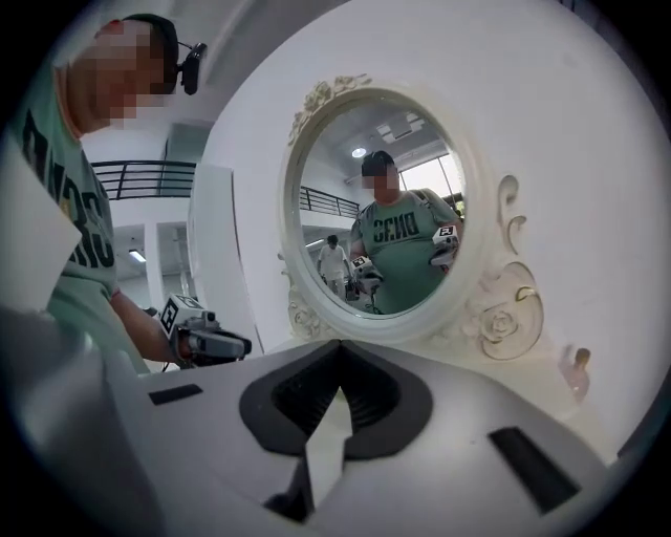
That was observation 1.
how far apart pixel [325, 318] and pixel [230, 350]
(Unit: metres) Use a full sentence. distance from pixel [325, 318] to pixel [230, 350] is roughly 0.261 m
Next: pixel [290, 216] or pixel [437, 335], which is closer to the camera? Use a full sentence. Out of pixel [290, 216] and pixel [437, 335], closest to the camera is pixel [437, 335].
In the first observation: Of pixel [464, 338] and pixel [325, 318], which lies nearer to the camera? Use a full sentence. Of pixel [464, 338] and pixel [325, 318], the shallower in depth is pixel [464, 338].
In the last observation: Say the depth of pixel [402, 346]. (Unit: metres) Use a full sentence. Pixel [402, 346] sits 0.303 m from the camera.
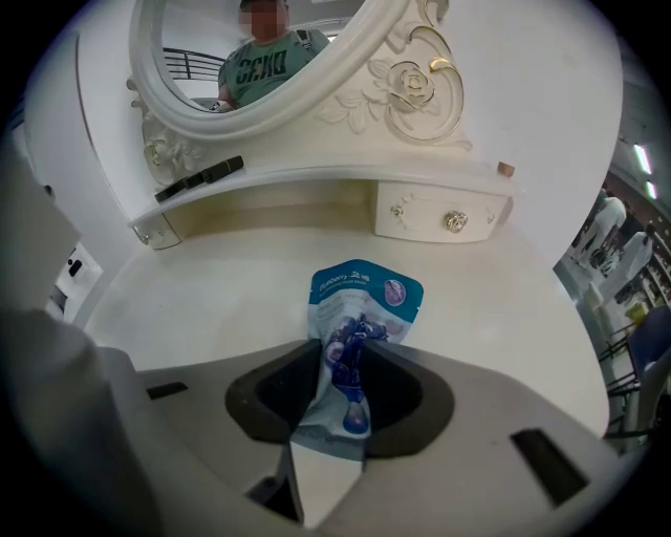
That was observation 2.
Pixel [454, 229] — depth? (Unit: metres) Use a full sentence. In this image, the depth of pixel [454, 229] is roughly 0.156 m.
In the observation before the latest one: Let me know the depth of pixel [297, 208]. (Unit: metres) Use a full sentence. Seen from the camera, pixel [297, 208] lies at a depth of 0.500 m.
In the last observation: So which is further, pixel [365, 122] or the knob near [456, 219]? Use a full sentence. Of pixel [365, 122] and the knob near [456, 219], the more distant from the viewpoint is pixel [365, 122].
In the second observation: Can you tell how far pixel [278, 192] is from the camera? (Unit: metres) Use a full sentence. The photo places pixel [278, 192] at a depth of 0.269 m.
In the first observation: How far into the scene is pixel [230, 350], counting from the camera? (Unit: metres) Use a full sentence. The camera depth at pixel [230, 350] is 0.192 m.
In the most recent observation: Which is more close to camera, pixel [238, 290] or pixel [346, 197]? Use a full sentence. Of pixel [238, 290] and pixel [346, 197], the lower depth value goes to pixel [238, 290].
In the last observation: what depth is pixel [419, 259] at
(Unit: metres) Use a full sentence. The camera sees pixel [419, 259] at a depth of 0.164 m.
